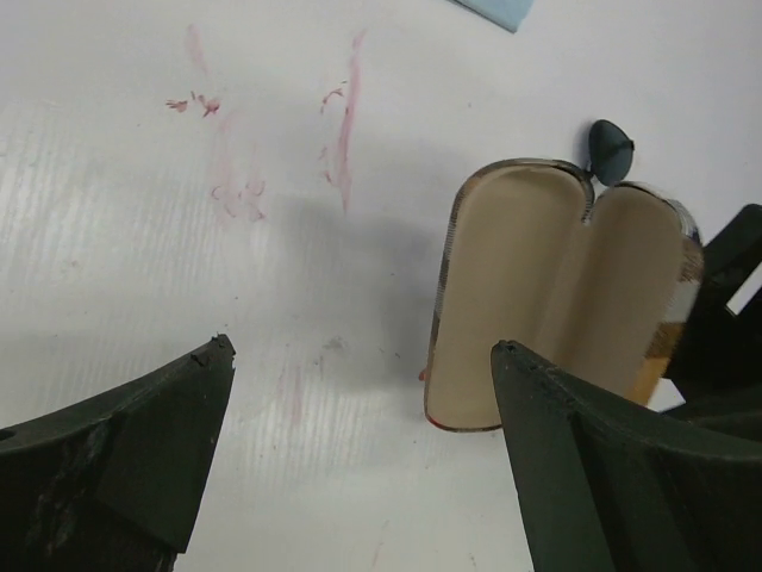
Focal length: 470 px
The blue cloth at (512, 18) sits 32.3 centimetres from the gripper's fingertips.
